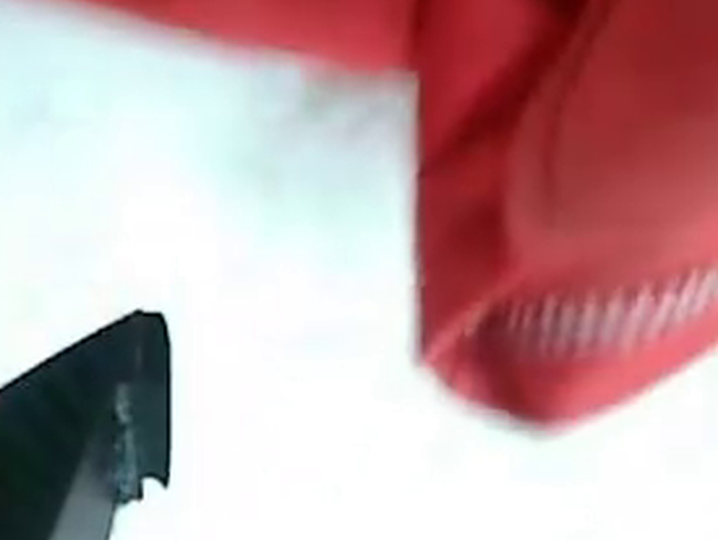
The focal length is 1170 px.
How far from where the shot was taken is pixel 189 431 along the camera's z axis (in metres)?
0.185

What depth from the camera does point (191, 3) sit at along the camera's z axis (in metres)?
0.146

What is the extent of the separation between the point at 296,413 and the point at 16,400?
0.074 meters

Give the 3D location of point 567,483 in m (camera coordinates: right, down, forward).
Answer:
(0.032, 0.033, 0.192)

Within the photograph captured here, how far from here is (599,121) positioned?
148 millimetres

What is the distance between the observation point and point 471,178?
0.154 m

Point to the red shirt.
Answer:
[635,293]

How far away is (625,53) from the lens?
0.475 ft

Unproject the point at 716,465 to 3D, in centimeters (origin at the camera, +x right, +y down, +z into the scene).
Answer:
(5.4, 3.0, 19.0)

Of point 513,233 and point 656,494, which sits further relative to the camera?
point 656,494

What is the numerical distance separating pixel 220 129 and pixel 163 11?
18 mm

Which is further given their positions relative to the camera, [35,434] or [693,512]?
[693,512]

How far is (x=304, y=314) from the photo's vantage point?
173mm

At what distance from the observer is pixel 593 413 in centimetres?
16.9

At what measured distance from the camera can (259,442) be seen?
0.186 m

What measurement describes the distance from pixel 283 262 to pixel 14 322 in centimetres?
4.2

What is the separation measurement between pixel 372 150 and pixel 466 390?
3.9 centimetres

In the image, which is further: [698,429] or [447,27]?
[698,429]
